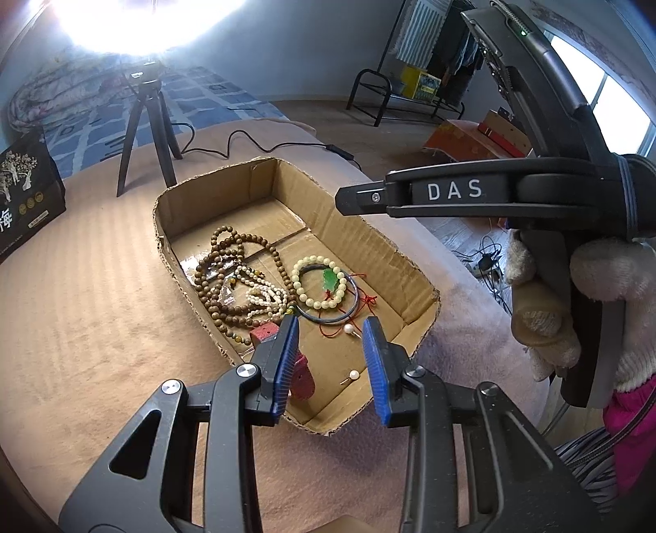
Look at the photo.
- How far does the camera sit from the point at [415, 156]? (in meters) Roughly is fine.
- 1.43 meters
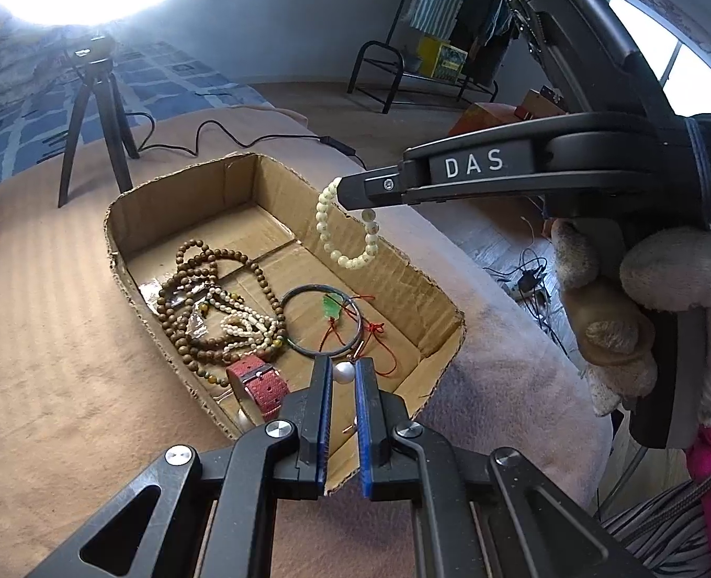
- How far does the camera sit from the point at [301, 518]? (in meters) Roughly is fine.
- 0.17 meters
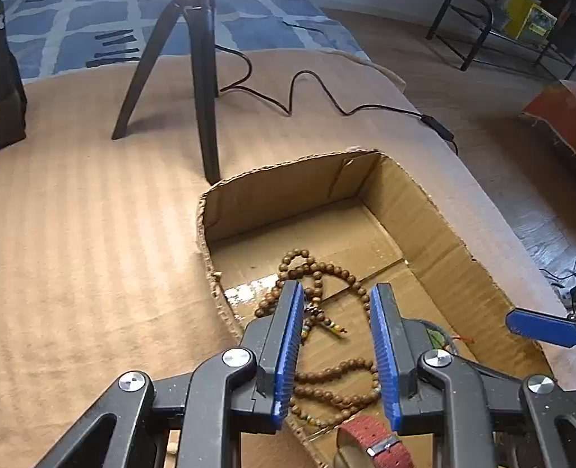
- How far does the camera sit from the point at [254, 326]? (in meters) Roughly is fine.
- 0.10 meters
